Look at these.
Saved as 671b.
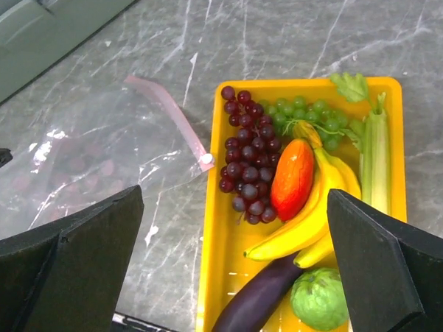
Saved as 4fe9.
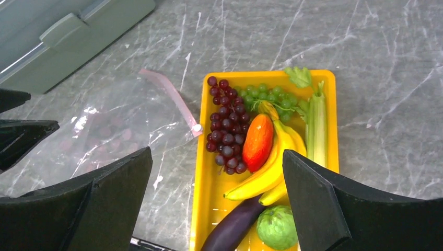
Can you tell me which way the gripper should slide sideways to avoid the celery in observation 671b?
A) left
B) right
A
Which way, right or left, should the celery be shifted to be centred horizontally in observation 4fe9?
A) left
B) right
A
